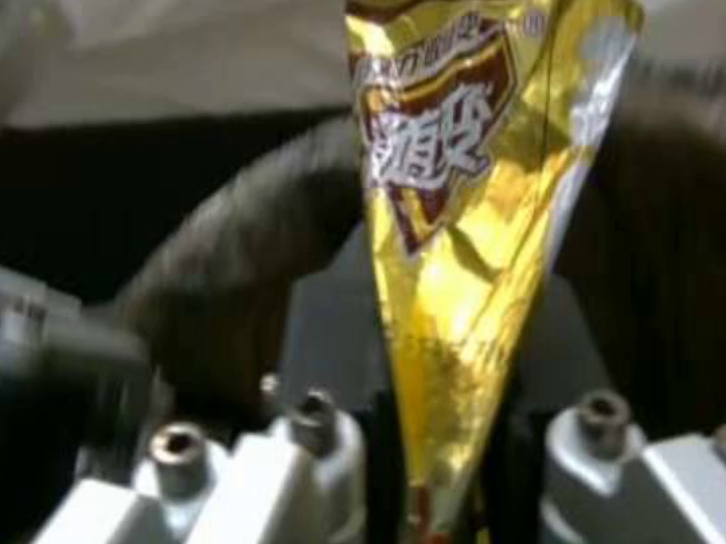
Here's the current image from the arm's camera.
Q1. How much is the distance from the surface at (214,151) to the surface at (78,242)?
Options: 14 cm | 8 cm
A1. 14 cm

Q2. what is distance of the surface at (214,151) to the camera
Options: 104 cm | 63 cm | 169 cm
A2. 63 cm

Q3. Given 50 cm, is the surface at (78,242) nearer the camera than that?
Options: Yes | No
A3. No

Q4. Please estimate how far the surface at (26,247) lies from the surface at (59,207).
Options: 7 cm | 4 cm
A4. 4 cm

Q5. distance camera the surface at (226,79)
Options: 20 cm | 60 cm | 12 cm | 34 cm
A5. 60 cm

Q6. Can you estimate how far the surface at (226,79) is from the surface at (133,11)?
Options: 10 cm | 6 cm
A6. 10 cm

